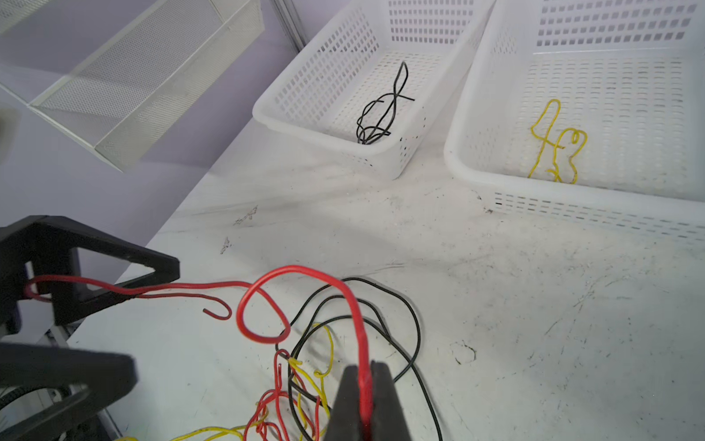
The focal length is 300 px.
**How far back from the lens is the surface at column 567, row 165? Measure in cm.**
33.7

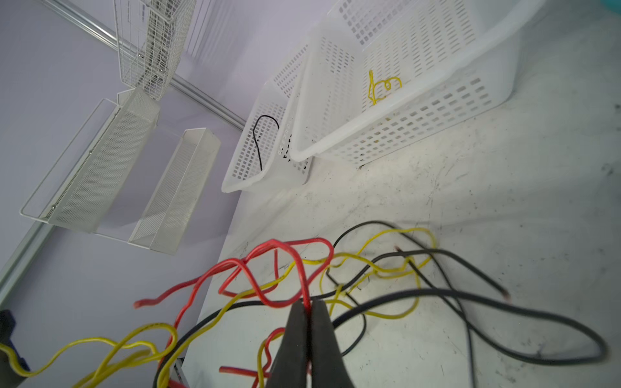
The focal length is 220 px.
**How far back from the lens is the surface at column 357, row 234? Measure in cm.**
29.3

